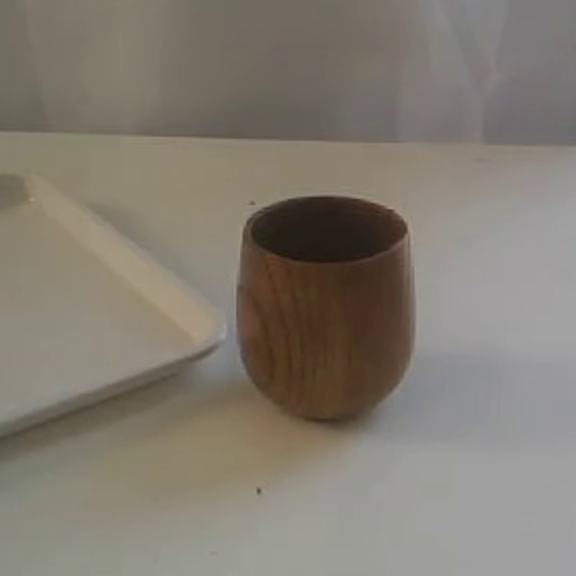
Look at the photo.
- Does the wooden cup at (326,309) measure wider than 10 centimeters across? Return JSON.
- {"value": false}
